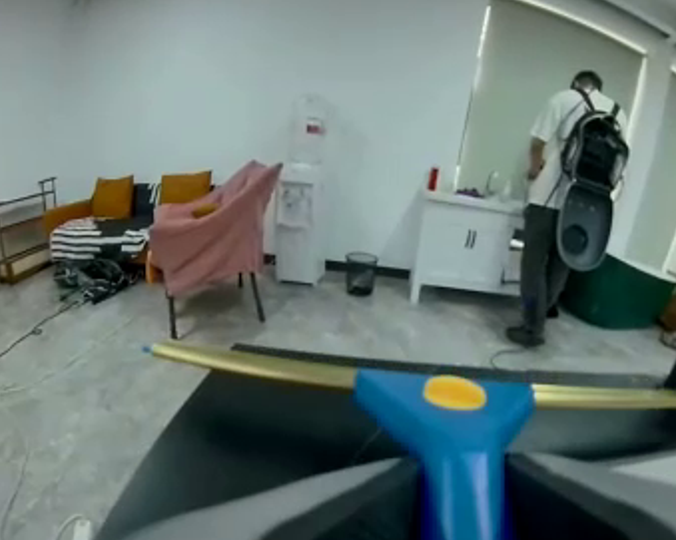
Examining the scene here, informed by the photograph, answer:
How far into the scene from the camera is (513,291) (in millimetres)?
1909

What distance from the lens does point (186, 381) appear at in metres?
1.334

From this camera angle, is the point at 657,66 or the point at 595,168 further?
the point at 657,66

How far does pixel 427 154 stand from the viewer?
7.296ft

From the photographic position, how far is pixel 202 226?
153.1 cm

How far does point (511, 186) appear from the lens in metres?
2.122

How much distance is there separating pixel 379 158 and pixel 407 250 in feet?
2.493

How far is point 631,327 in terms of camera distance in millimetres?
1641

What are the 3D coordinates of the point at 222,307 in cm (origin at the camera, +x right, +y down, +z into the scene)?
(-73.8, 22.5, 198.9)

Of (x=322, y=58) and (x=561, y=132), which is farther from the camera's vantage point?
(x=322, y=58)

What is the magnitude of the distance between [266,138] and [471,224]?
1720 mm

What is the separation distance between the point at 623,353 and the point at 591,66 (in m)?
2.442

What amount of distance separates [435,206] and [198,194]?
1.874 metres

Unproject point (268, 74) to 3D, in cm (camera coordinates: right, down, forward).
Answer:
(-62.1, -150.0, 230.1)

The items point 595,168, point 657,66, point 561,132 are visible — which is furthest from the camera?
point 657,66

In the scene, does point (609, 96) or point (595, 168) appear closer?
point (595, 168)

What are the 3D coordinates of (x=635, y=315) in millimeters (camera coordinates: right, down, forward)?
(2315, 314, 1598)

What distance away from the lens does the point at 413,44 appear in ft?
6.609

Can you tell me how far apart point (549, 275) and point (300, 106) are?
1963 mm

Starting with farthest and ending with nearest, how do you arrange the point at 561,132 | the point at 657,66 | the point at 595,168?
the point at 657,66
the point at 561,132
the point at 595,168

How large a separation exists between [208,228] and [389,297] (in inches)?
49.15

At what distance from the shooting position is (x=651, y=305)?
155.1 centimetres

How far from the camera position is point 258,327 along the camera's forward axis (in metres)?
1.775
